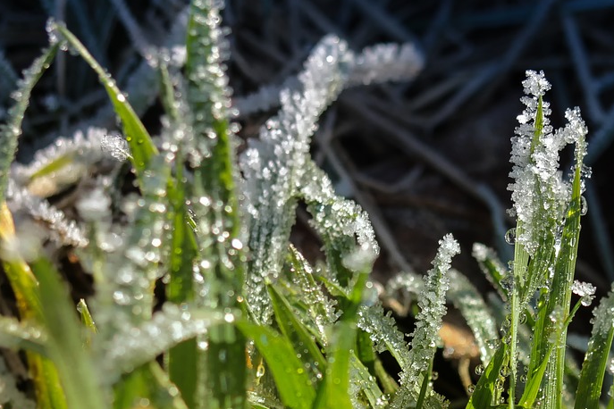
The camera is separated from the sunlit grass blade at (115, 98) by 12.1 centimetres.
